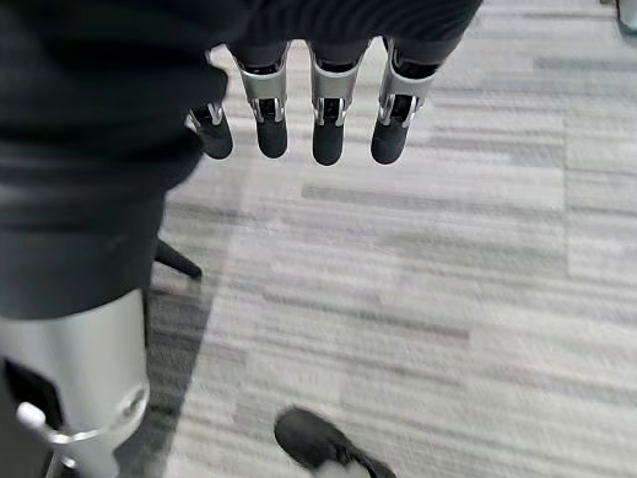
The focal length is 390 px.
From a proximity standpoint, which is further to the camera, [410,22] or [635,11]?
[635,11]

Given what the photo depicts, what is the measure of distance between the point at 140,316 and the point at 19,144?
1.46 inches

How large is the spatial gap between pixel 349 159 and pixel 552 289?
1.286 ft

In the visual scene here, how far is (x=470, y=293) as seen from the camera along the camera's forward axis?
0.608m

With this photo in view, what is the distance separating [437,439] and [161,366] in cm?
44.7

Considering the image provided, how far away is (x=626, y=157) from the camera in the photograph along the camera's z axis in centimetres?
65.3

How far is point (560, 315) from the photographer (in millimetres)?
578

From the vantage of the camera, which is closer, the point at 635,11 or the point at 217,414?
the point at 217,414

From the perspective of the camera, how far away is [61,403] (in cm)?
6.7

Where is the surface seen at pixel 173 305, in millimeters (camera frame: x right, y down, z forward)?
(-261, 120, 685)

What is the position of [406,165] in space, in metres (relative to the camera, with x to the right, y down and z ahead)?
(0.158, -0.132, 0.713)

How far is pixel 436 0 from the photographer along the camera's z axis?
0.082m

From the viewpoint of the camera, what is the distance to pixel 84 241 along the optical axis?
59 millimetres

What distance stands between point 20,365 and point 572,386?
64.3 cm

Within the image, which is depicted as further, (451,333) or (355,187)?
(355,187)

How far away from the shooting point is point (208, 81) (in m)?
0.068

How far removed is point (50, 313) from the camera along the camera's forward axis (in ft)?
0.197

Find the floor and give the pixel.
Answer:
[476,301]
